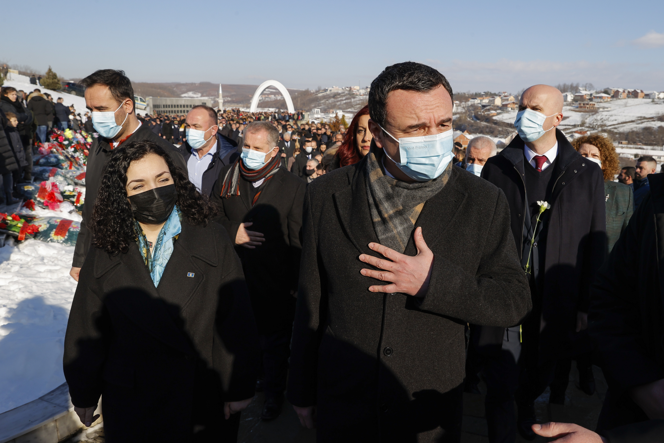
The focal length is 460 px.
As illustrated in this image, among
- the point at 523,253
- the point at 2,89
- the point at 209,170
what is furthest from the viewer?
the point at 2,89

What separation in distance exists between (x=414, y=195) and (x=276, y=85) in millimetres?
71452

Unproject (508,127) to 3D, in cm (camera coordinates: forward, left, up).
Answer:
(4672, -1811, 959)

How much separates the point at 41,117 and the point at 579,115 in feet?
186

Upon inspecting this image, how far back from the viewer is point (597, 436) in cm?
101

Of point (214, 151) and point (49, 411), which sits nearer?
point (49, 411)

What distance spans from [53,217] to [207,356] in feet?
18.5

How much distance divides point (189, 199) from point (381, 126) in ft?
3.40

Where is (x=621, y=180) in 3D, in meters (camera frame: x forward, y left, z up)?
(7.14, -4.52, 0.63)

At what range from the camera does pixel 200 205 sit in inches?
86.3

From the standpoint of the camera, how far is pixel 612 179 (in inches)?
169

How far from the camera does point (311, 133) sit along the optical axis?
59.2 ft

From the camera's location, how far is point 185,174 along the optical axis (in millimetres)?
2309

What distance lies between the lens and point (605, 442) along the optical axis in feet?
3.33

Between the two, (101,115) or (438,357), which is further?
(101,115)

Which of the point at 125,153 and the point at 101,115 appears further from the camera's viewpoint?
the point at 101,115

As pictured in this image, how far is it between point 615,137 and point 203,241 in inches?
1929

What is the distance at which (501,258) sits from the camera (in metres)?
1.59

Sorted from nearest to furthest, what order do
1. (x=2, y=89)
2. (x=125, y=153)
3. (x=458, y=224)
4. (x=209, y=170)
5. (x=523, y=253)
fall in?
(x=458, y=224)
(x=125, y=153)
(x=523, y=253)
(x=209, y=170)
(x=2, y=89)

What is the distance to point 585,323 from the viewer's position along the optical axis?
2797 millimetres

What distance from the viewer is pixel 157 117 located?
28.1 metres

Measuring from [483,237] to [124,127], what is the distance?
274 centimetres

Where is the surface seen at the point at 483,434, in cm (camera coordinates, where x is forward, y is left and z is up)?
(302, -100, -141)
